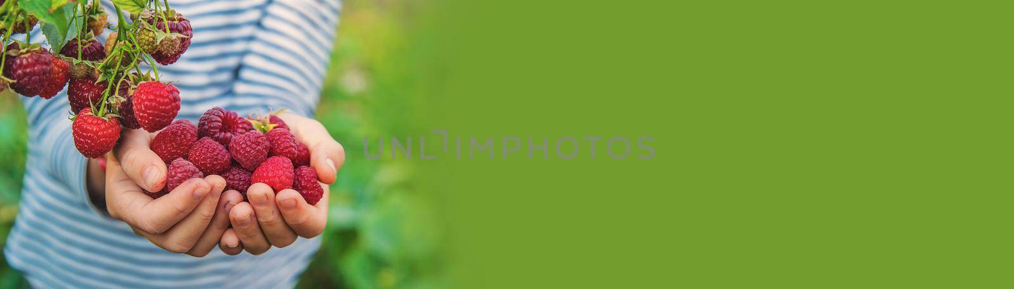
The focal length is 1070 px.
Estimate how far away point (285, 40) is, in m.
0.654
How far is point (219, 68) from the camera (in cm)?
64.5
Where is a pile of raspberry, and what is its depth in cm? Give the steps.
Position in the image: (236, 154)
Edges: (152, 140), (314, 170)
Apparent size = √((314 - 152)² + (170 - 140)²) = 165 px
Actual size ≈ 8.3 cm
Distance = focal length · actual size / apparent size = 1070 · 8.3 / 165 = 53.8 cm
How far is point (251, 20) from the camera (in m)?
0.649
